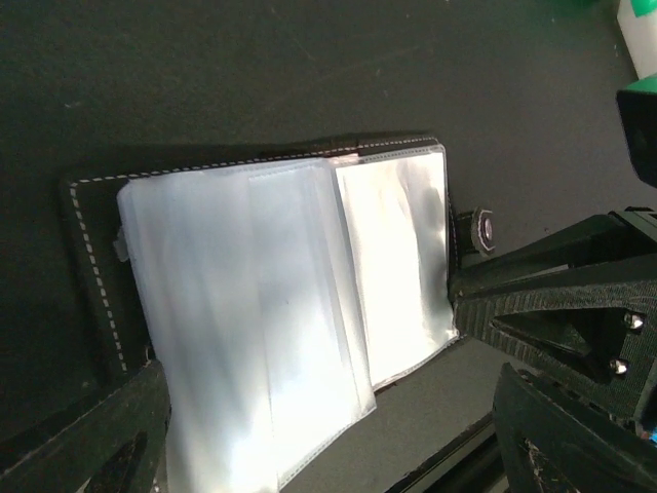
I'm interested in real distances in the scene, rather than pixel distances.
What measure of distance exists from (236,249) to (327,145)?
0.063 m

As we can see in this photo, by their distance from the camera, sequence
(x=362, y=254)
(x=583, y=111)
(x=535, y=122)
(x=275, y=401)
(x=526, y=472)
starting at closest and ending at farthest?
(x=526, y=472)
(x=275, y=401)
(x=362, y=254)
(x=535, y=122)
(x=583, y=111)

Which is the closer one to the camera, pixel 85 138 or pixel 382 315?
pixel 85 138

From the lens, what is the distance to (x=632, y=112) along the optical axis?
158 mm

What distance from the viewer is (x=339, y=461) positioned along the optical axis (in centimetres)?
16.1

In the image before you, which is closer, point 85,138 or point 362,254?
point 85,138

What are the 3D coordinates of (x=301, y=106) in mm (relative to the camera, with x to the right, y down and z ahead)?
(-10, -52, 146)

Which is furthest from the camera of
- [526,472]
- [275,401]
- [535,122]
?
[535,122]

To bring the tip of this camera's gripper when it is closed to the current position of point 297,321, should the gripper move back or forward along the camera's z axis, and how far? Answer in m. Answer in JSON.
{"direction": "forward", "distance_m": 0.032}

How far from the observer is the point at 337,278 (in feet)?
0.465

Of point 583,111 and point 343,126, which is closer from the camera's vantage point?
point 343,126

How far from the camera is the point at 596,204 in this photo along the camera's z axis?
32.0 cm

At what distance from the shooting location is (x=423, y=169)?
17.8cm

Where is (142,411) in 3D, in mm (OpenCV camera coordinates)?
(-38, 33, 82)

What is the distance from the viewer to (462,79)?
206mm

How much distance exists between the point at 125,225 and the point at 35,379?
0.145 feet

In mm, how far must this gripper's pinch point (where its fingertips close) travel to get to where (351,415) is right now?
57

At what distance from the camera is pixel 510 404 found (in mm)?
86

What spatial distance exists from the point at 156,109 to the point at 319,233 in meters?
0.062

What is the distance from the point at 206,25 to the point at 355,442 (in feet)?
0.534

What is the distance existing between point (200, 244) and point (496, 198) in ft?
0.587

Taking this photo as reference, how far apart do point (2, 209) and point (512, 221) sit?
0.237 m

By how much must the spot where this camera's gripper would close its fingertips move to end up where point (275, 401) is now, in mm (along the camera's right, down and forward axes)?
(-17, 13, 26)

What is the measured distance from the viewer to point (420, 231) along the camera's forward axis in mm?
178

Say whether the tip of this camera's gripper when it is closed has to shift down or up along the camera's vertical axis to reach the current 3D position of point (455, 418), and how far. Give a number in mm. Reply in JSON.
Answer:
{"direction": "down", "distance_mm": 55}

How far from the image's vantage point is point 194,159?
0.404 ft

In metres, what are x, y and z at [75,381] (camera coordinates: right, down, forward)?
(-0.067, 0.035, 0.105)
